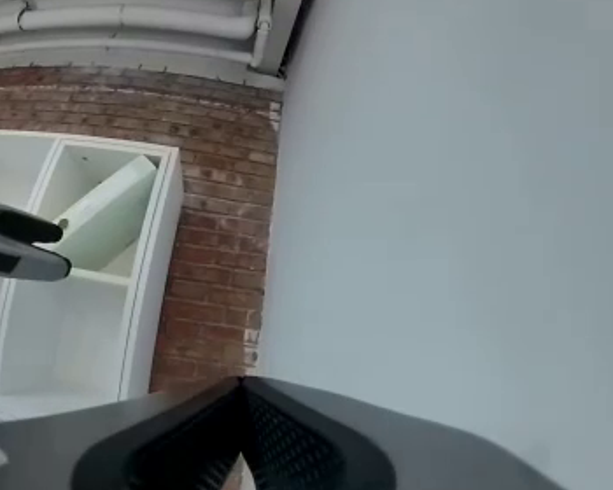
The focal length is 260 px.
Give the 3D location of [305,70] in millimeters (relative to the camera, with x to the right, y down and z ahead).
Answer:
(17, -590, 820)

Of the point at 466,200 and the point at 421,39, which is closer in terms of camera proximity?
the point at 466,200

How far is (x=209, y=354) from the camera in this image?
2.350 ft

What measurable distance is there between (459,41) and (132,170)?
606 mm

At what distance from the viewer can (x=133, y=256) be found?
63.6 centimetres

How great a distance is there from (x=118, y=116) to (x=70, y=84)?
34.2cm

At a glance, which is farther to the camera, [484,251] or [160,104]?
[160,104]

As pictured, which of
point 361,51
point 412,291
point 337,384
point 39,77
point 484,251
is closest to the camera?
point 484,251

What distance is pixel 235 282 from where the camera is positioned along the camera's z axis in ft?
2.642

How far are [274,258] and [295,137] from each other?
0.387 metres

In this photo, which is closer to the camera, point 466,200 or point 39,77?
point 466,200

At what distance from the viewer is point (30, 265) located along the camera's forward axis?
16.2cm

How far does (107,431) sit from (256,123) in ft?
3.672

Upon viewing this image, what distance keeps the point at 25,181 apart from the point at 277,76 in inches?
45.04

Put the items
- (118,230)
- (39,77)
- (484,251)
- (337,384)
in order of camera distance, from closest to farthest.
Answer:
(484,251) → (337,384) → (118,230) → (39,77)

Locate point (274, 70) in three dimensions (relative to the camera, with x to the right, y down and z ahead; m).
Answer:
(-0.124, -0.834, 1.138)

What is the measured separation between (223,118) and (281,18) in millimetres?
485

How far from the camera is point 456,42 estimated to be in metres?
0.234

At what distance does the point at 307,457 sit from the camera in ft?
0.206

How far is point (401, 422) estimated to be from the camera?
6.8 centimetres

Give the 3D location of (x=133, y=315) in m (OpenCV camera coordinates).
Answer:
(-0.320, 0.136, 0.420)

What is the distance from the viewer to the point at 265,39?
821 millimetres

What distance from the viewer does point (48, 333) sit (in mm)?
447
